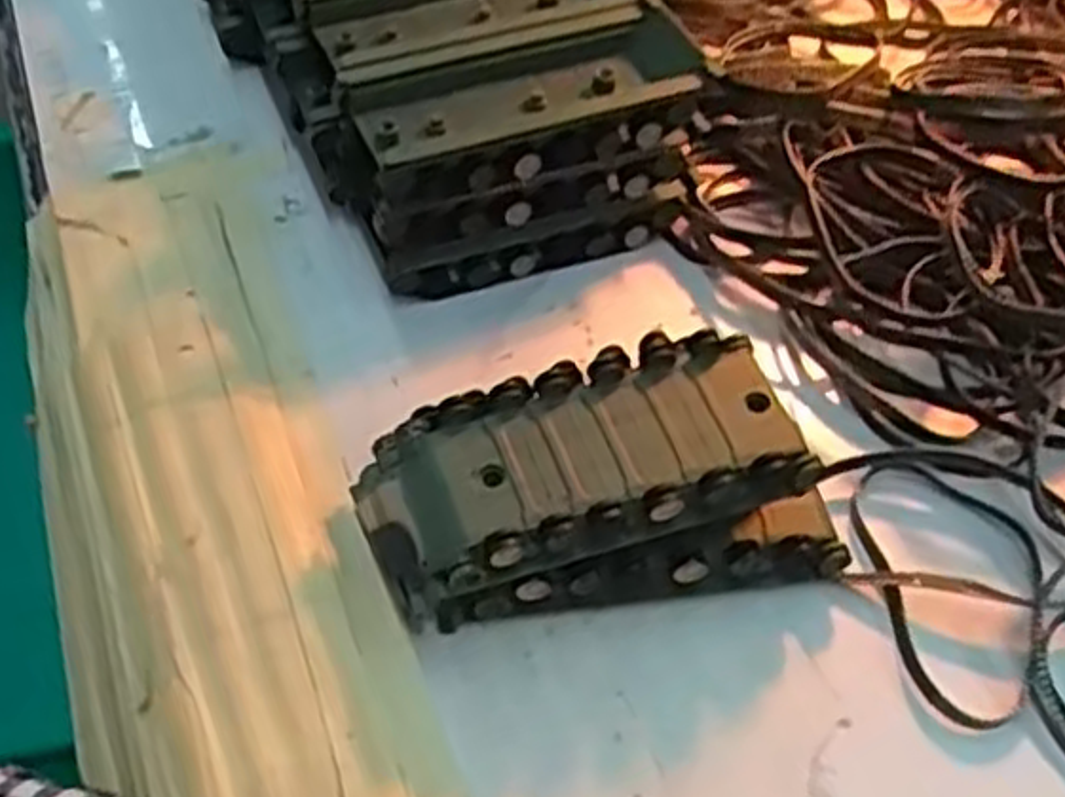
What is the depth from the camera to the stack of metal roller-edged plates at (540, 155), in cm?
35.3
